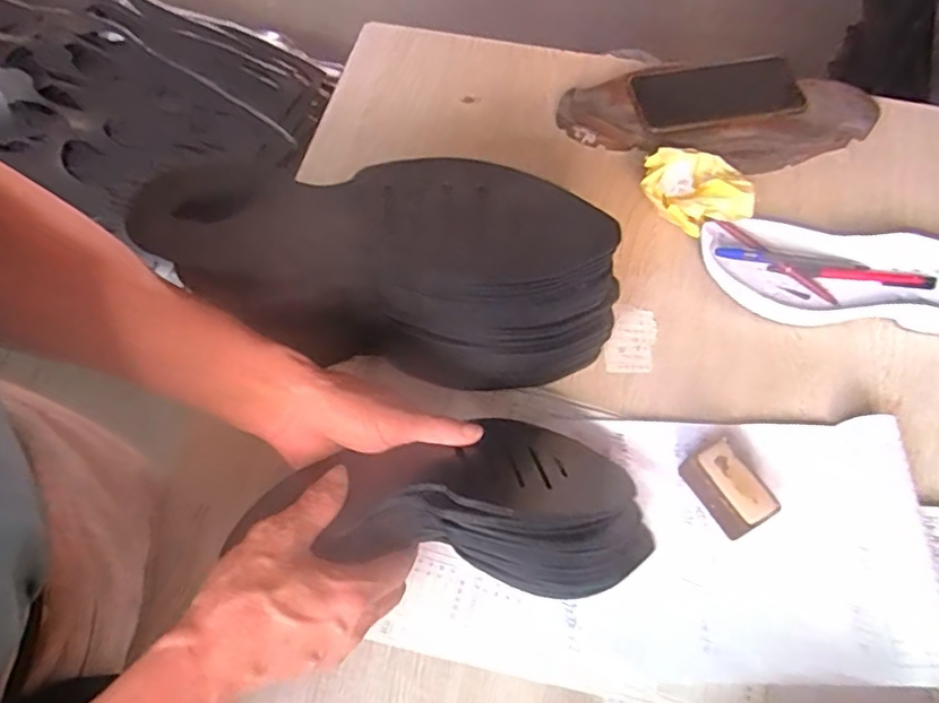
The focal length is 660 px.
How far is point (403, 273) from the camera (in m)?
0.457
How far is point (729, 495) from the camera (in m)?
0.490
